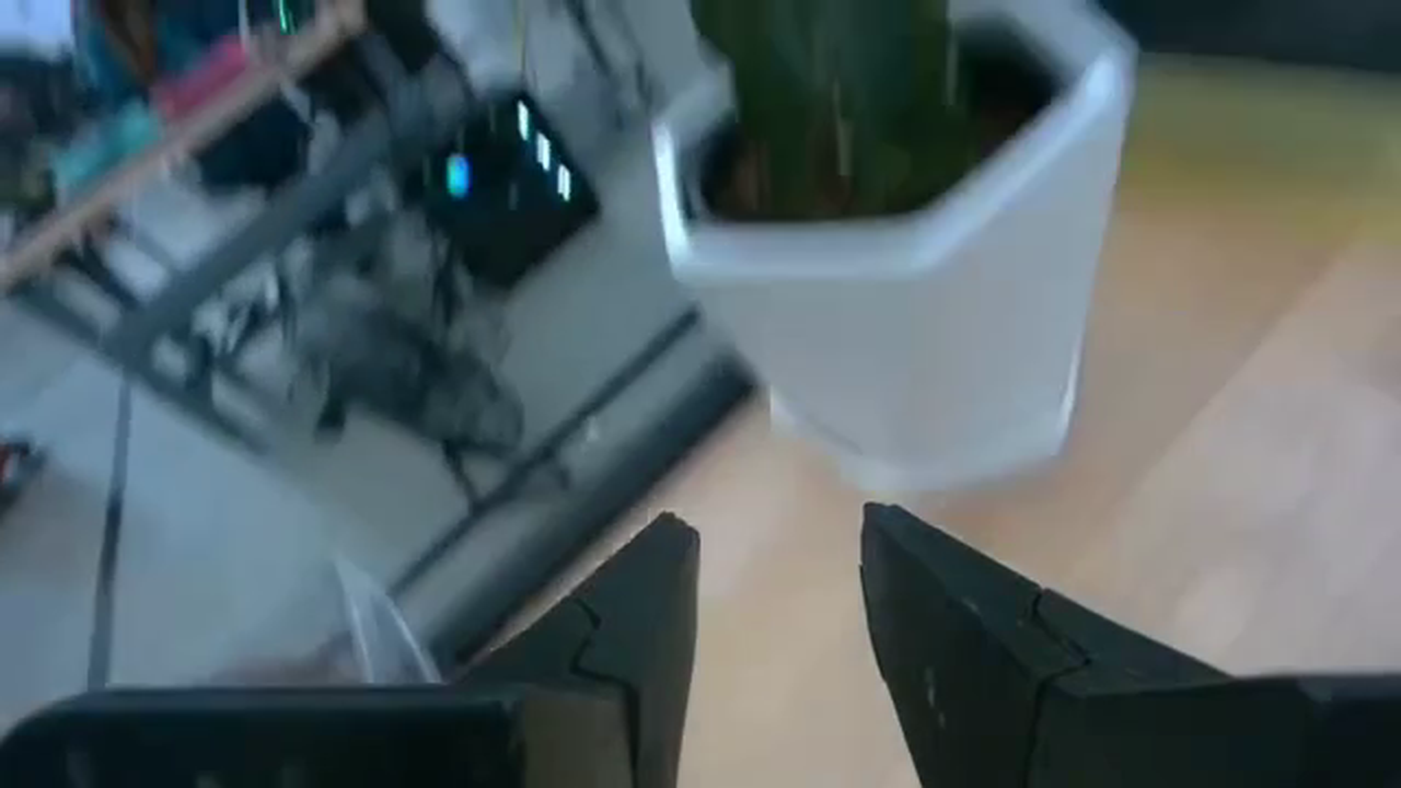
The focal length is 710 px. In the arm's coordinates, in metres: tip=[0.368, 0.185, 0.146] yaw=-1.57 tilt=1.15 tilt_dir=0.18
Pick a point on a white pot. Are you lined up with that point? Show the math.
White pot: at (920, 285)
Where the gripper would land, going straight down: below the picture
Error right in the picture ≈ 0.035 m
Error up in the picture ≈ 0.080 m
Picture right, in the arm's axes = (cos(yaw), sin(yaw)) = (cos(-1.57), sin(-1.57)) = (0.001, -1.000)
Picture up, in the arm's axes = (-sin(yaw), cos(yaw)) = (1.000, 0.001)
Move = error right · picture right + error up · picture up = 0.035 · (0.001, -1.000) + 0.080 · (1.000, 0.001) = (0.080, -0.035) m
New position = tip + move = (0.368, 0.185) + (0.080, -0.035) = (0.448, 0.150) m
Length of the move = √(0.080² + (-0.035)²) = 0.087 m
Lined up (within 0.02 m)? 0.087 ≥ 0.02, so no
